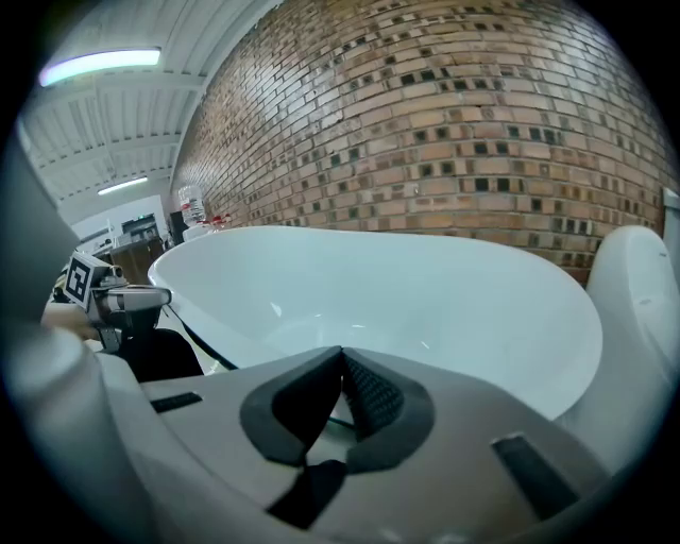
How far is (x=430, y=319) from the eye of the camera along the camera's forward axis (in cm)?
52.0

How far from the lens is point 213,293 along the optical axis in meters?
0.65

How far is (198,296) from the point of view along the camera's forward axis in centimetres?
58.4

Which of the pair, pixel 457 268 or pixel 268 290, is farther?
pixel 268 290

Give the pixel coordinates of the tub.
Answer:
(425, 287)

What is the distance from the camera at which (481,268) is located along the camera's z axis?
0.38 m

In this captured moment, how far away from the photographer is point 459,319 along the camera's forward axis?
450mm

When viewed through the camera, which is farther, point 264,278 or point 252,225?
point 252,225

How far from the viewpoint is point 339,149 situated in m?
0.57

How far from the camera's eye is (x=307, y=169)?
2.259 feet

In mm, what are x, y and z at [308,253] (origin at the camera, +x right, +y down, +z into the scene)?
(-159, -79, 785)

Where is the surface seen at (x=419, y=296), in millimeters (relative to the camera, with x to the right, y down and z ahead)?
(285, 100, 546)

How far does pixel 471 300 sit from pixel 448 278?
9.9 cm

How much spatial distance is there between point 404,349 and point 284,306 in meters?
0.62

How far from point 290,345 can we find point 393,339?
0.46 meters

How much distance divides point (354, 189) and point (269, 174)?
57.1cm

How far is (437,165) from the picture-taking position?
431 mm

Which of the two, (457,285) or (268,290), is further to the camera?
(268,290)
